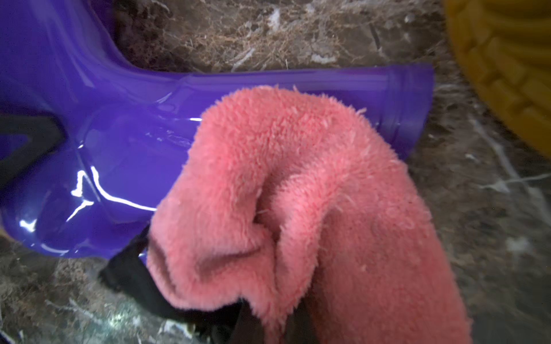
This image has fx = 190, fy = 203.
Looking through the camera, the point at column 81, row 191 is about 0.132 m away.
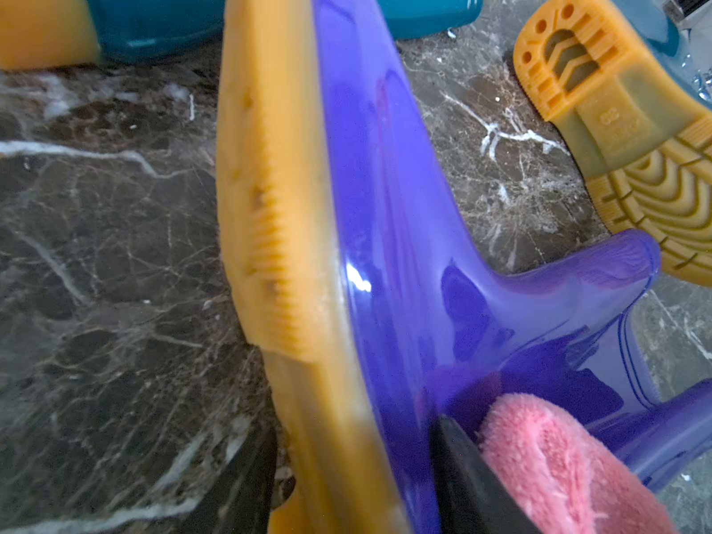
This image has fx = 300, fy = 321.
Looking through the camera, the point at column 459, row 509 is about 0.072 m away.
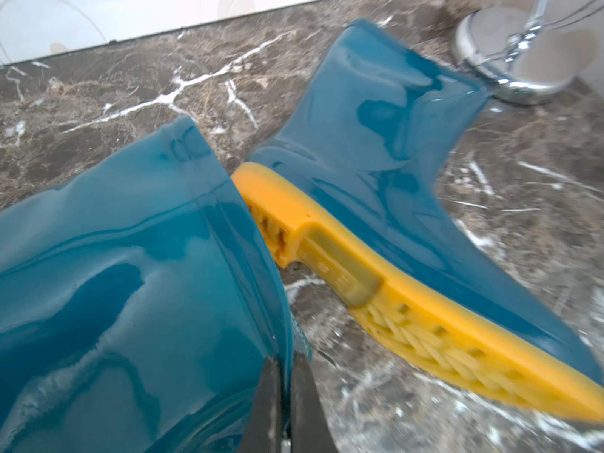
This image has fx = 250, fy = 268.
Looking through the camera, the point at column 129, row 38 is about 0.306 m away.
